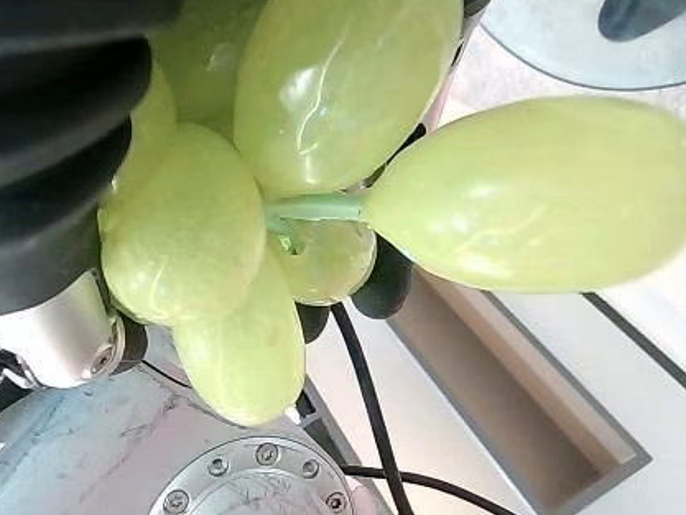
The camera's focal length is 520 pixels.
I need to know: is the spot at pixel x=64, y=502 nearer the camera than the spot at pixel x=117, y=252 is? Return JSON.
=> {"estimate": false}
